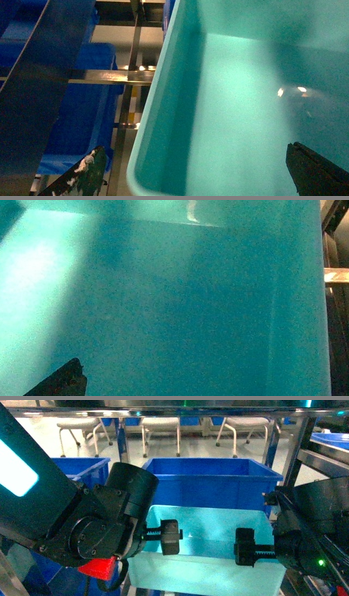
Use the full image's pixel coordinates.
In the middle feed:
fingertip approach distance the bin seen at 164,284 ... 18 cm
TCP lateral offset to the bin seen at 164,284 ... 3 cm to the left
